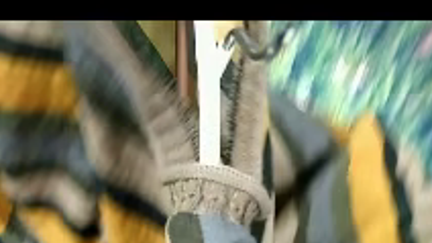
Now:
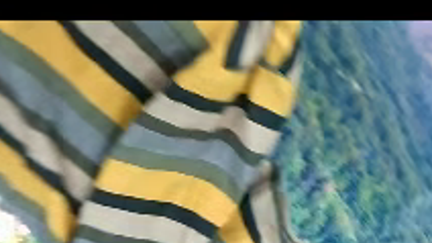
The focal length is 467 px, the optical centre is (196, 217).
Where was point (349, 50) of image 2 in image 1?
out of view
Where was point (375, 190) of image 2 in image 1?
out of view
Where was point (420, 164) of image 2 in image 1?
out of view
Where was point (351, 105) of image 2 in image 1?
out of view
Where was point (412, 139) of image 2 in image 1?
out of view
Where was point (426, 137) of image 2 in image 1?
out of view
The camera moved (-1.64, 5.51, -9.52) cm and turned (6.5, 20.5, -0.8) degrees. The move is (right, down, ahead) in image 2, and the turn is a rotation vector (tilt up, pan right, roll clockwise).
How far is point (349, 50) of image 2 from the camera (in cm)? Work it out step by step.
Match in image 1: out of view, so can't triangulate
Depth ≈ 57.6 cm
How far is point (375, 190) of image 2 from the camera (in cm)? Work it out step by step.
Match in image 1: out of view, so can't triangulate
Depth ≈ 57.1 cm
